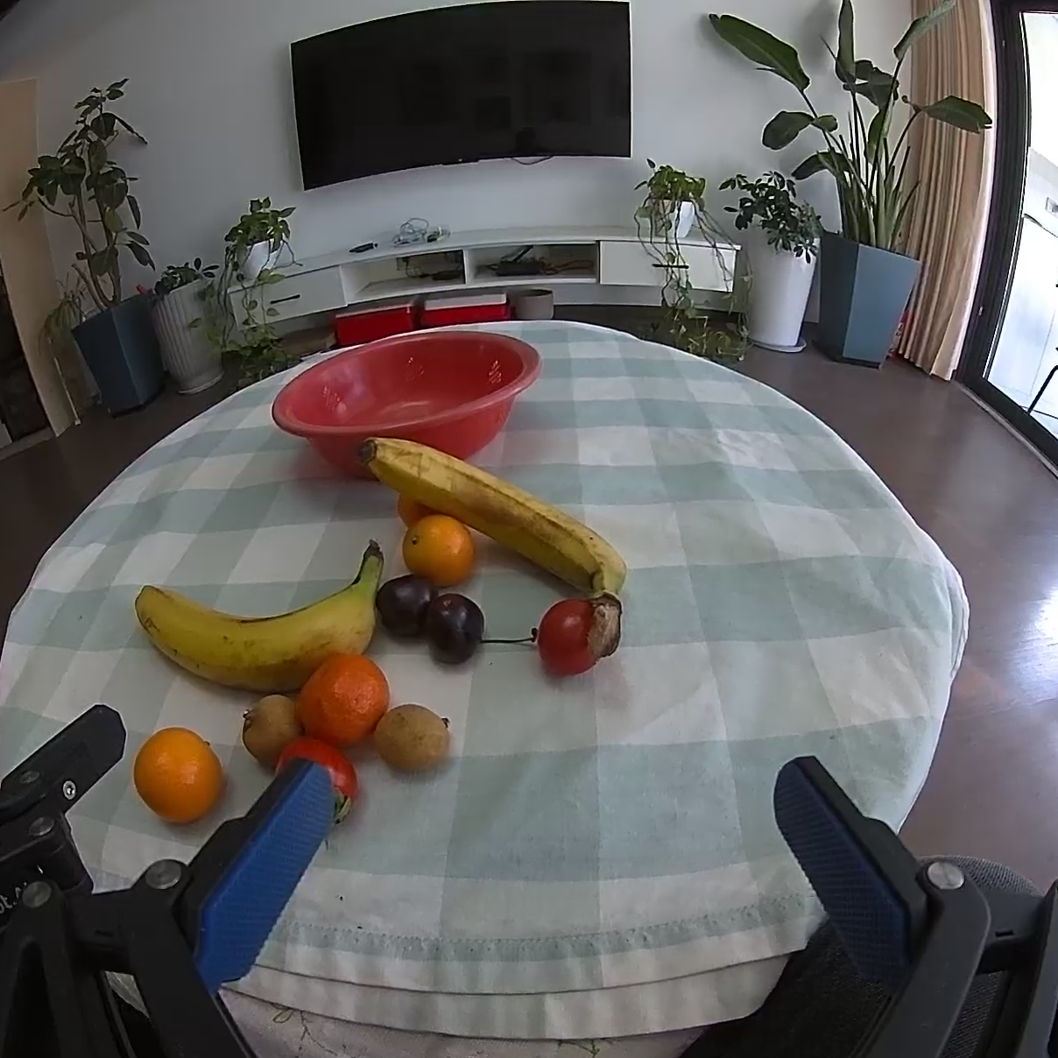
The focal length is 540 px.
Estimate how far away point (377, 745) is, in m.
0.187
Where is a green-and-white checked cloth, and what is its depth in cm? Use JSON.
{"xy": [586, 875], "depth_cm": 16.2}
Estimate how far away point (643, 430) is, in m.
0.376
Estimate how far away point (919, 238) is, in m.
1.494
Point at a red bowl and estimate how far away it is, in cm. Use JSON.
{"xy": [440, 389], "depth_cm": 41.1}
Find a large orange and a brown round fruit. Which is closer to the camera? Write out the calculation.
Large orange: at (178, 772), depth ≈ 16.1 cm
Brown round fruit: at (411, 737), depth ≈ 18.4 cm
Comparison: 16.1 < 18.4
Closer: large orange
